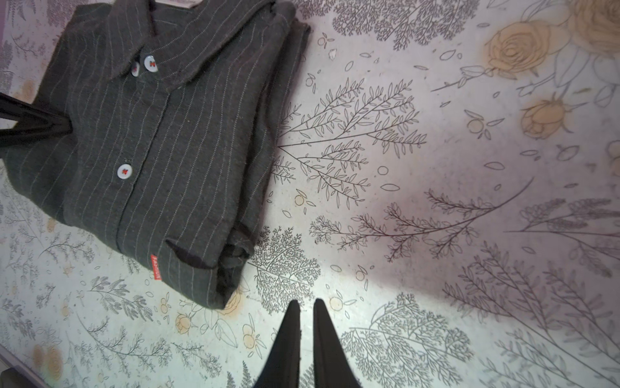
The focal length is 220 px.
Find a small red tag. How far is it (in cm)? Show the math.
Pixel: (155, 267)
Edge pixels: (152, 254), (158, 280)
Apparent size = √((158 - 152)² + (280 - 254)²) = 27 px
Real size ≈ 2.0 cm
Depth = focal length · real size / apparent size = 220 · 2.0 / 27 = 16.3 cm
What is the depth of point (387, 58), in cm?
14.7
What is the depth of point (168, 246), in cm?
16.3
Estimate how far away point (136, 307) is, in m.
0.228
